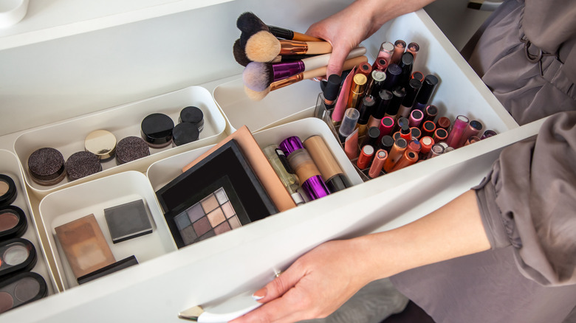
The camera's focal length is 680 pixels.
measured depth of the eyeshadow palette located at [214, 197]: 30.7 inches
distance camera to the white drawer organizer tray located at [120, 129]: 34.1 inches
the point at [170, 99] depth: 34.1 inches
